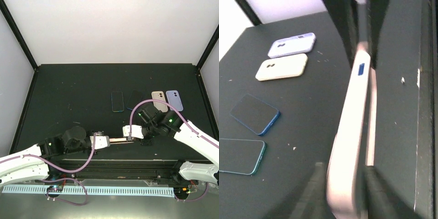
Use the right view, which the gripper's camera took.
The approach depth from the fingertips to the blue-edged phone @ column 255, row 114 is about 31 centimeters.
Straight-line range from the fingertips to the teal-edged phone @ column 234, row 156: 37 centimeters.
The lateral move that lines the hand up with the blue-edged phone @ column 255, row 114 is 21 centimeters left.
